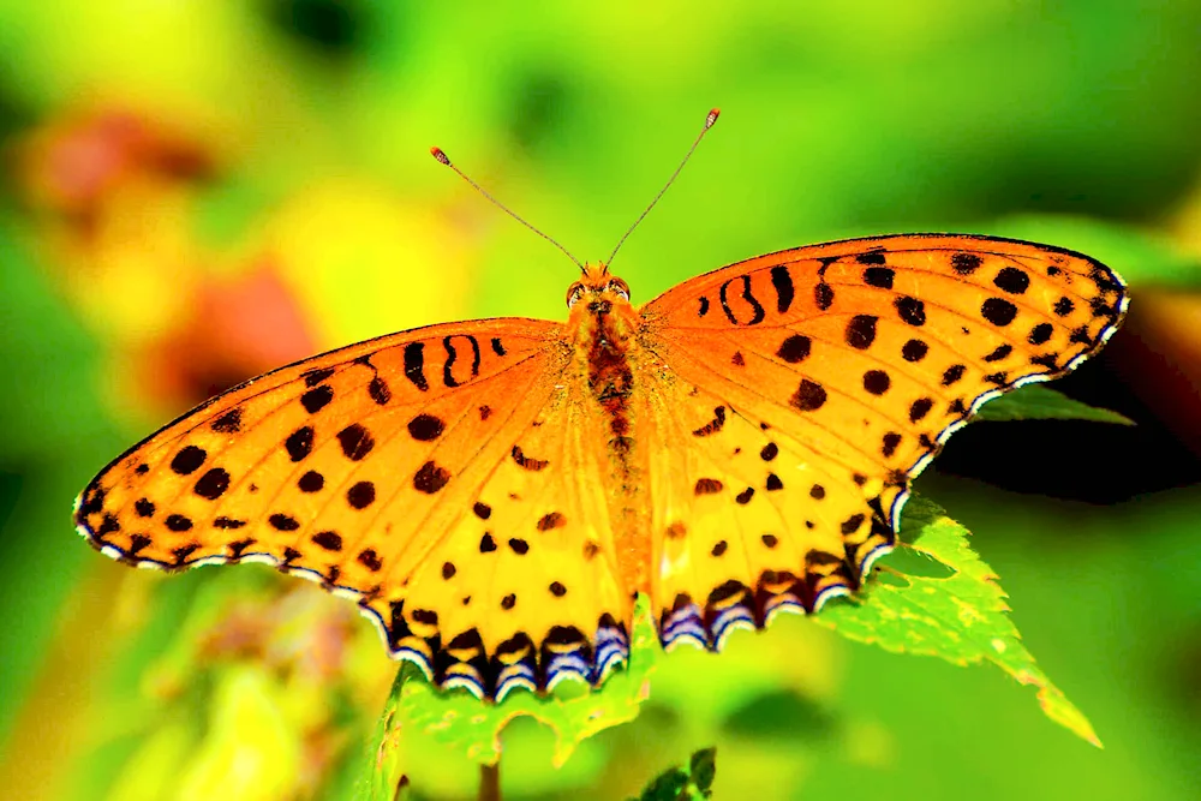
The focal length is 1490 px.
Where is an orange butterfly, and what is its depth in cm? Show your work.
Pixel: (609, 453)
Opposite edges: (97, 547), (1113, 330)
Apparent size = sqrt((1113 - 97)^2 + (547 - 330)^2) = 1039 px
True size: about 7.0 cm
Depth = focal length * true size / apparent size = 1490 * 7.0 / 1039 = 10.0 cm
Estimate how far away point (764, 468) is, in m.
0.103
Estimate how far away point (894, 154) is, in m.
0.156
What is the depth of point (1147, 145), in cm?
15.4
